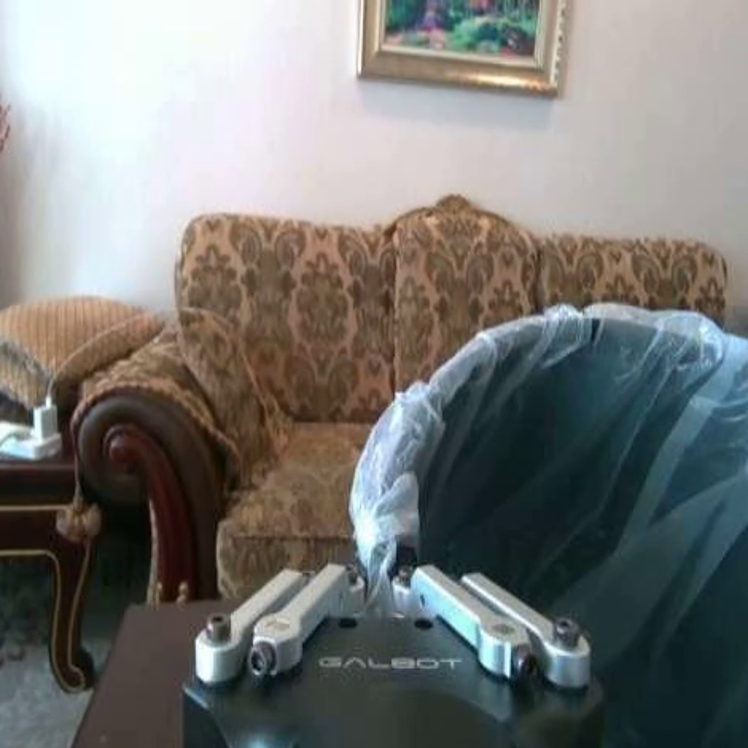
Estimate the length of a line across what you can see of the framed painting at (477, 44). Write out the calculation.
Actual span ~ 82.2 cm
Edges: (359, 39), (563, 48)
Span in pixels = sqrt((563 - 359)**2 + (48 - 39)**2) = 204 px
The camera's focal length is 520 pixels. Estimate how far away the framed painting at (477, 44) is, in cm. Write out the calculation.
Depth = focal length * actual span / span in pixels = 520 * 82.2 / 204 = 209.5 cm
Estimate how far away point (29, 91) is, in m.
1.875
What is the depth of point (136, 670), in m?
0.688
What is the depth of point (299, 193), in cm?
204.6
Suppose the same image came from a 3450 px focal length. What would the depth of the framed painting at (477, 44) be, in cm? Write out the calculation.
Depth = focal length * actual span / span in pixels = 3450 * 82.2 / 204 = 1390.1 cm
